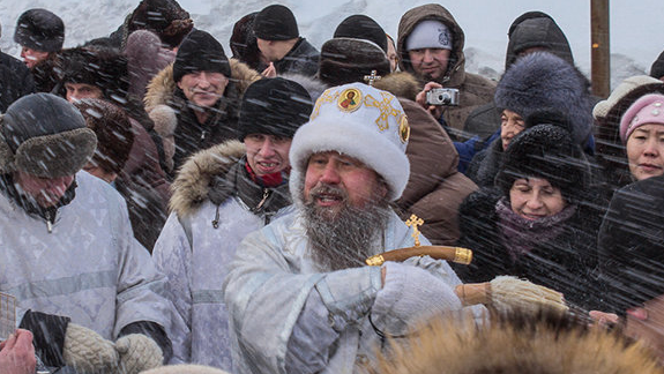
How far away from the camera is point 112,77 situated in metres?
6.94

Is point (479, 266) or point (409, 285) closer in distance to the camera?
point (409, 285)

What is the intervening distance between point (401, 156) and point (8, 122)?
159 centimetres

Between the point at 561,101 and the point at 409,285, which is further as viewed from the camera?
the point at 561,101

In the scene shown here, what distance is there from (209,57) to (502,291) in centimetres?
352

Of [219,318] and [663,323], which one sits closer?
[663,323]

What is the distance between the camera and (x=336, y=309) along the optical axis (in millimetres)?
3103

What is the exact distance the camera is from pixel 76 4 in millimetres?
9339

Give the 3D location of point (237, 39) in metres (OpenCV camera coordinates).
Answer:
(-0.73, -1.14, 8.39)

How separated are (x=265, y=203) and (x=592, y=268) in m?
1.35

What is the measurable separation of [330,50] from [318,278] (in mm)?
2797

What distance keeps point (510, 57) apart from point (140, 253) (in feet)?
9.28

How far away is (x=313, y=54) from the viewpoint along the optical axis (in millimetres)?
7256

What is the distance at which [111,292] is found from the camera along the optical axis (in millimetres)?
4311

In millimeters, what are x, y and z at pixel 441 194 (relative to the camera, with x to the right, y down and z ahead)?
(487, 34, 4854)

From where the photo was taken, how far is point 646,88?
540cm

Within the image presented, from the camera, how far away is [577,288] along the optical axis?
4.27 meters

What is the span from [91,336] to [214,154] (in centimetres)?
107

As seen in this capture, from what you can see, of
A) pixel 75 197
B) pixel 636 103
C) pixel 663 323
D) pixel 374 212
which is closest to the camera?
pixel 663 323

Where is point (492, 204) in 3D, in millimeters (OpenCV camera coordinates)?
(692, 79, 4727)

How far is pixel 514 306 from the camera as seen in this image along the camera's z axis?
1.38 metres

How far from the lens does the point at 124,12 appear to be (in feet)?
30.7

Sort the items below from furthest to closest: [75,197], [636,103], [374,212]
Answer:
[636,103]
[75,197]
[374,212]
